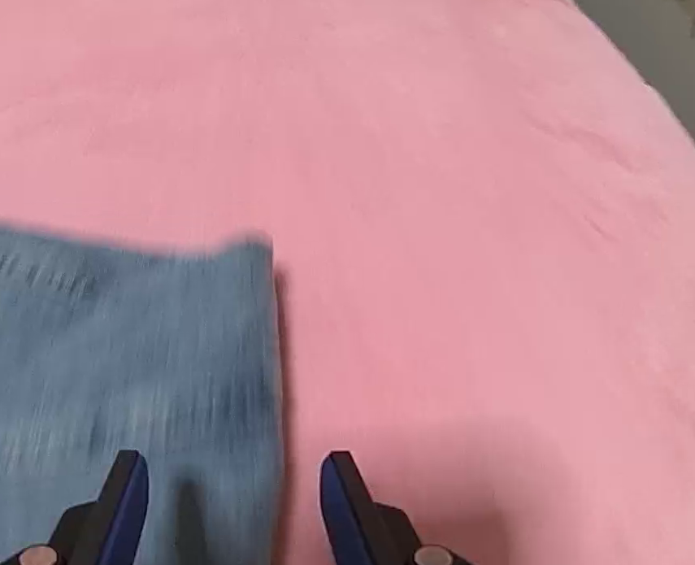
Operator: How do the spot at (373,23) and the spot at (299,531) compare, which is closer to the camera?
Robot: spot at (299,531)
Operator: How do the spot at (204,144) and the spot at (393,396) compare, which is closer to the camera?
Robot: spot at (393,396)
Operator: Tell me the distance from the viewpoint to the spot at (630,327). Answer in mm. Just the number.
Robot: 213
